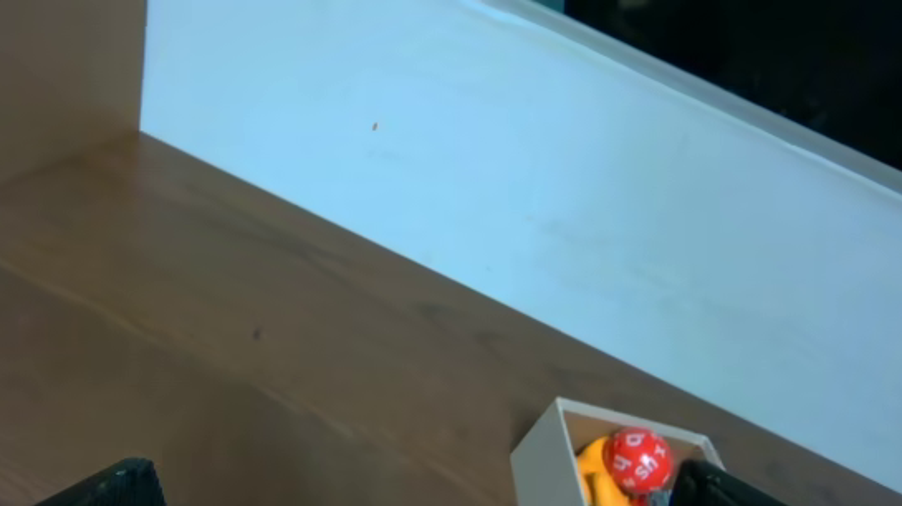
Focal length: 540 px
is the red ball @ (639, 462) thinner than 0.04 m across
no
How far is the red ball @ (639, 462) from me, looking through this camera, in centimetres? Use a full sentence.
The distance from the camera to the red ball @ (639, 462) is 51.2 cm.
